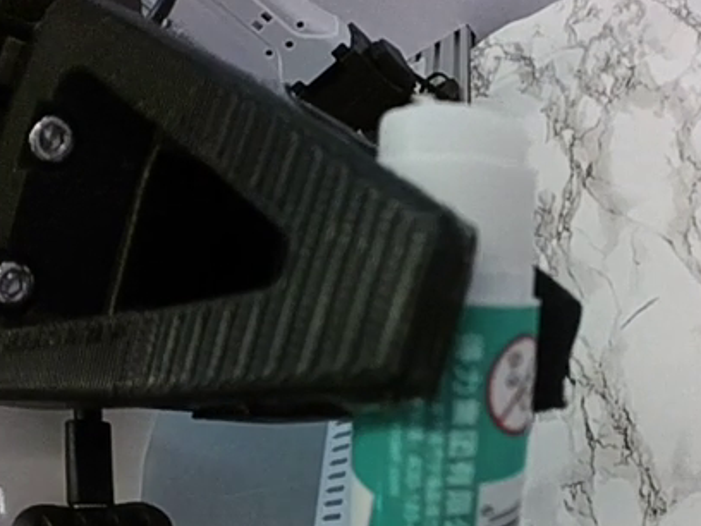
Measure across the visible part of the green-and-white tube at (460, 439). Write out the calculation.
True span: about 1.7 cm
Opposite edges: (355, 430), (526, 445)
Span in pixels = sqrt((526 - 355)^2 + (445 - 430)^2) = 172 px
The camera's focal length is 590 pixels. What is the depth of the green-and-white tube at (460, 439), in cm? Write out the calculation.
Depth = focal length * true span / span in pixels = 590 * 1.7 / 172 = 5.8 cm
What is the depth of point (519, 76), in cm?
52.3
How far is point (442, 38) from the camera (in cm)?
67.3
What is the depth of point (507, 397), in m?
0.054
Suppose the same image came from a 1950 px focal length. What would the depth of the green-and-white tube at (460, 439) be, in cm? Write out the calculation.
Depth = focal length * true span / span in pixels = 1950 * 1.7 / 172 = 19.3 cm
